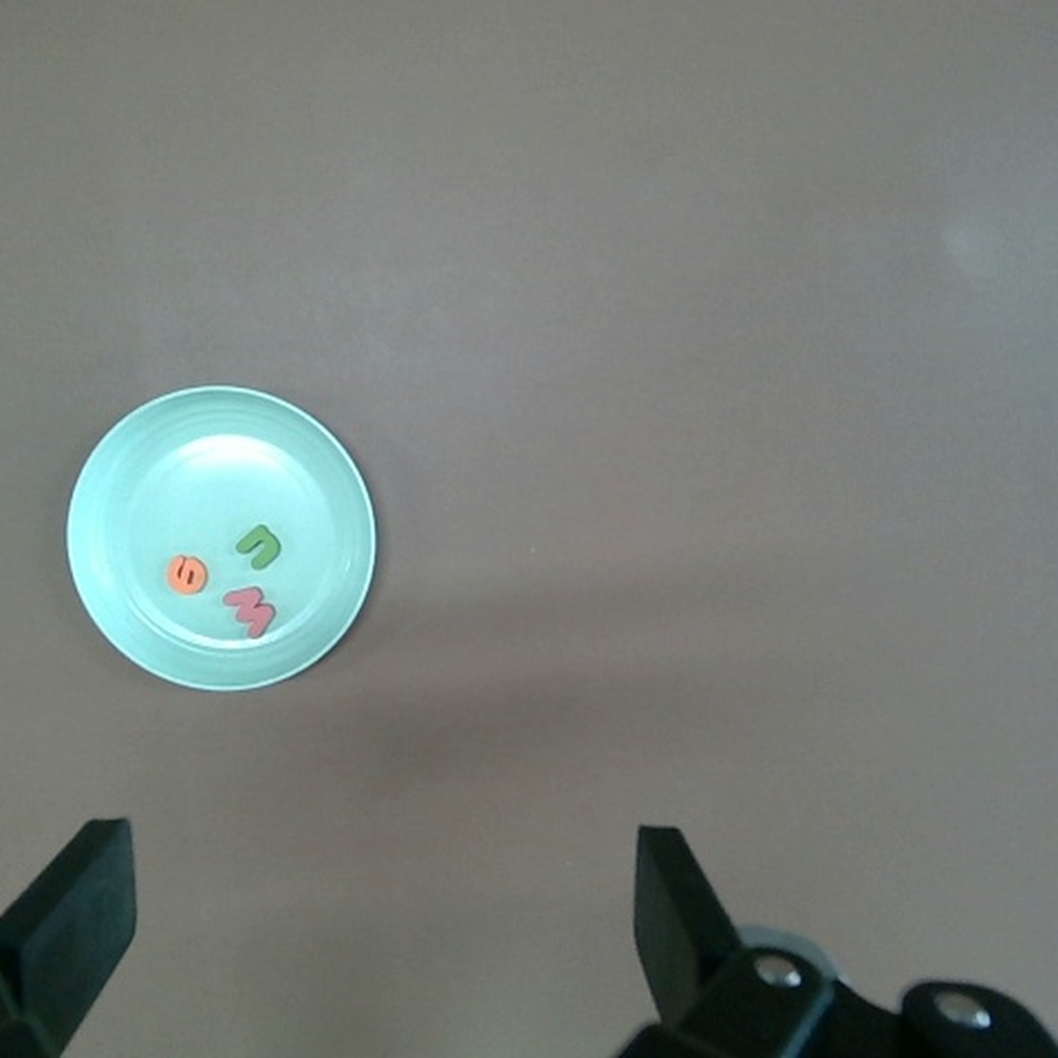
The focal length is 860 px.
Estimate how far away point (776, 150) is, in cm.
55.9
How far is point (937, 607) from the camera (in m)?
0.592
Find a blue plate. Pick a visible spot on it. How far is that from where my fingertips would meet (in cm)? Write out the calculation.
Where the fingertips would meet: at (392, 843), depth ≈ 16.4 cm
Blue plate: at (219, 527), depth ≈ 57.1 cm
Forward = object depth - fingertip depth = 57.1 - 16.4 = 40.7 cm
Right of the fingertips ≈ -14.3 cm
Down from the fingertips ≈ -6.3 cm
Straight-line distance = √(forward² + right² + down²) = √(40.7² + (-14.3)² + (-6.3)²) = 43.6 cm
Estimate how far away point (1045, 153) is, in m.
0.563
